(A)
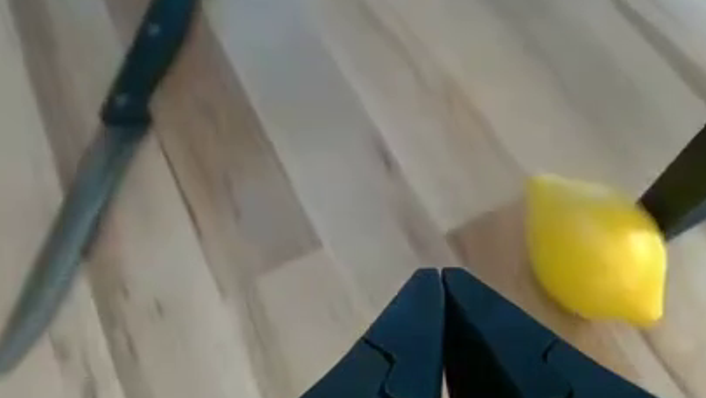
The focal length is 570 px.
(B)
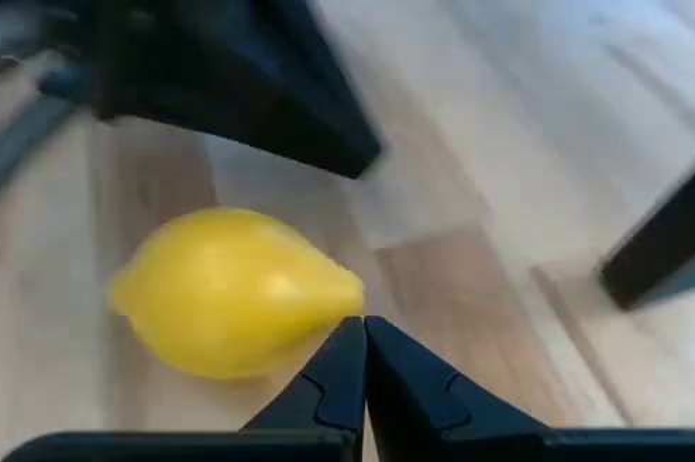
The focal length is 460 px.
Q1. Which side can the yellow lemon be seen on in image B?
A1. left

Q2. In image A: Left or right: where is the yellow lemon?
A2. right

